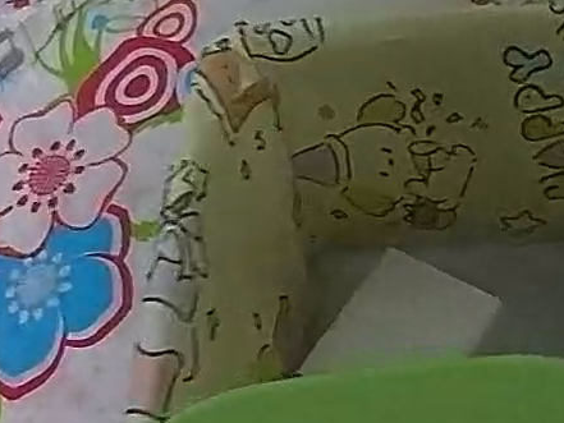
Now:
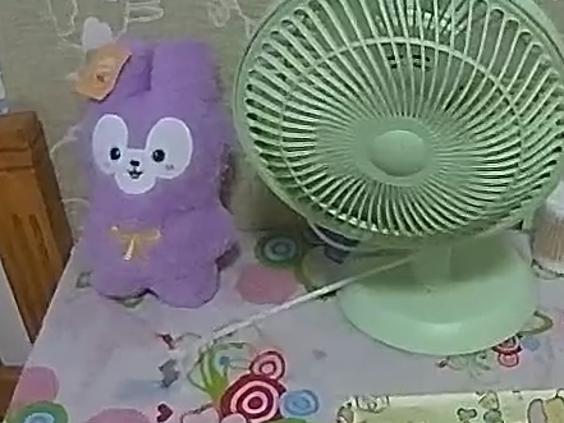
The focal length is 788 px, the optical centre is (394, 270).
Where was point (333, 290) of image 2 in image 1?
out of view
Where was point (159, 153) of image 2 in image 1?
out of view
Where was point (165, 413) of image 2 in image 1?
out of view
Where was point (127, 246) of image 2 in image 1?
out of view
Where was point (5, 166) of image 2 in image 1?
out of view
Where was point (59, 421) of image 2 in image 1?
out of view
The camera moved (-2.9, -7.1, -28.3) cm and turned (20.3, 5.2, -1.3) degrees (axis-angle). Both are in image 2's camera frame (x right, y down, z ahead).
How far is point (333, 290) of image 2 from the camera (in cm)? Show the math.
In image 1: out of view, so can't triangulate
Depth ≈ 69.4 cm
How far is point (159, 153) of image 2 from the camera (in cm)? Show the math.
In image 1: out of view, so can't triangulate
Depth ≈ 61.6 cm
